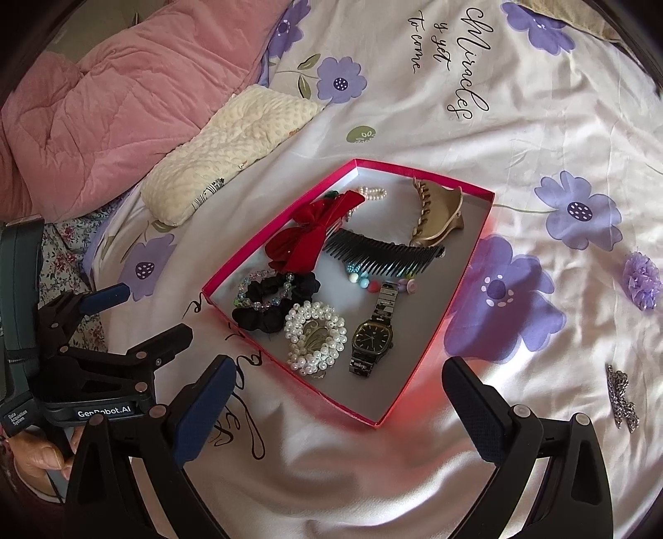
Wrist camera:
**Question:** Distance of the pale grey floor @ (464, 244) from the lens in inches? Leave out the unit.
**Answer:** 9.7

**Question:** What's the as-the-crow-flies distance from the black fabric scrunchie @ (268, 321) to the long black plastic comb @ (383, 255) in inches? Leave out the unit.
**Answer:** 4.7

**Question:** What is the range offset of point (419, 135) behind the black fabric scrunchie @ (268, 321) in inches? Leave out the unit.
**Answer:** 5.9

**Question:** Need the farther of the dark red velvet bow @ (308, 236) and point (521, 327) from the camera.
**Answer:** dark red velvet bow @ (308, 236)

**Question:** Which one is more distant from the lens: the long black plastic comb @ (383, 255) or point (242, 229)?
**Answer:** point (242, 229)

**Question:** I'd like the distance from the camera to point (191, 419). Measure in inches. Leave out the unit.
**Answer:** 2.6

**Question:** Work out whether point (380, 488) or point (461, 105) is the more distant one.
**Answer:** point (461, 105)

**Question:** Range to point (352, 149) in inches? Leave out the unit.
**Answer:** 15.9

